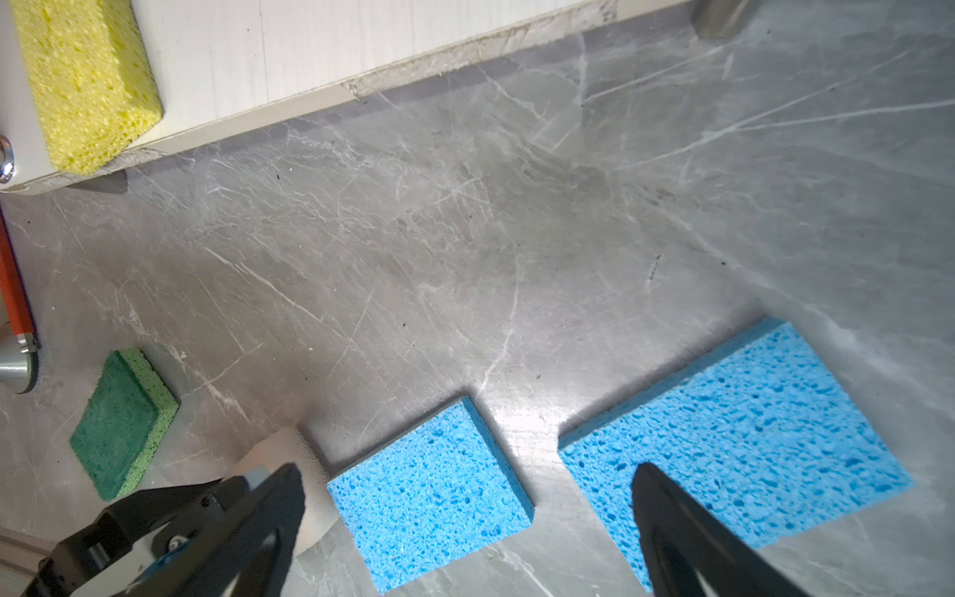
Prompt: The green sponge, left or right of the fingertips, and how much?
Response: left: 29.7 cm

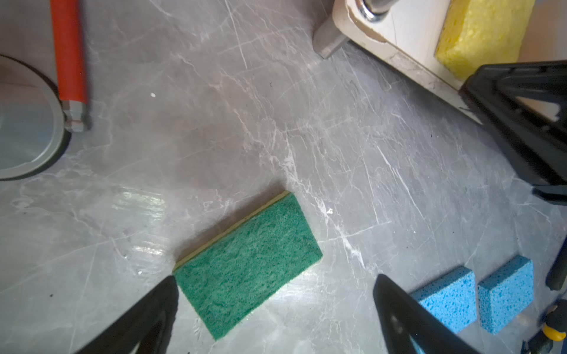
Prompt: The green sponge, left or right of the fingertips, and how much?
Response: left: 2.5 cm

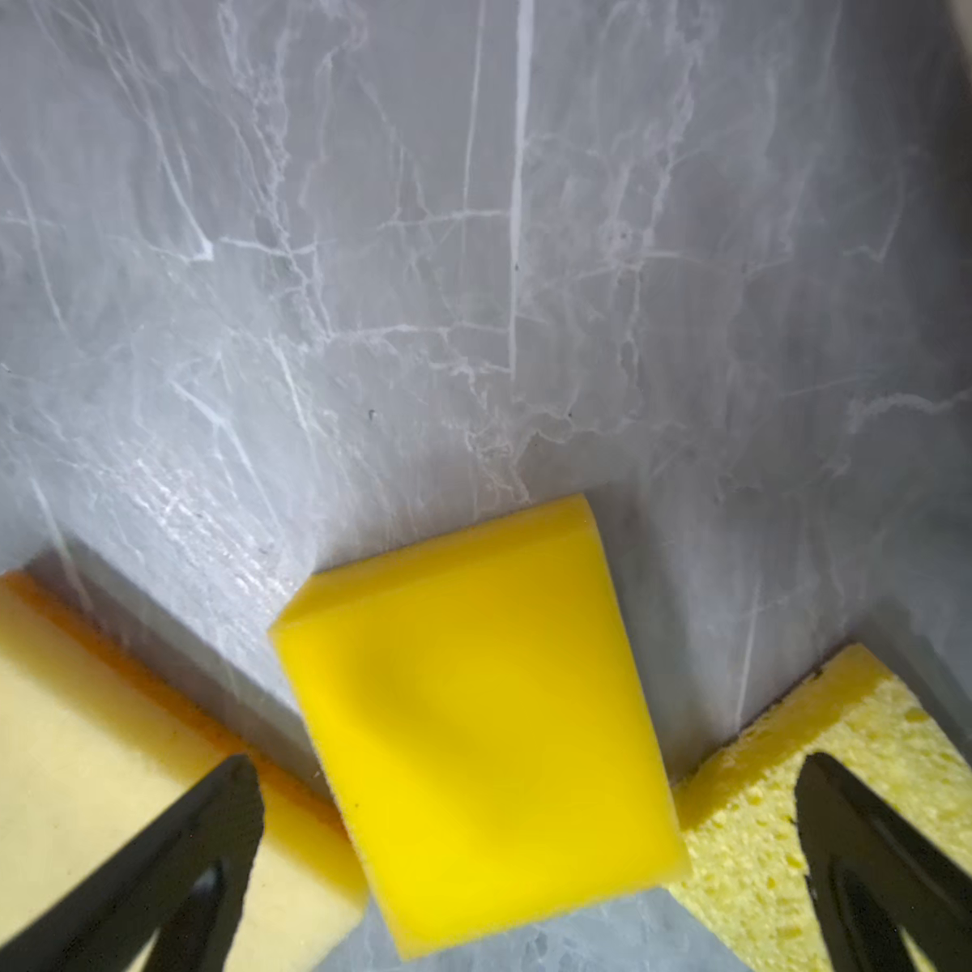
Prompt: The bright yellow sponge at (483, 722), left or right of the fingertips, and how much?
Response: left: 1.1 cm

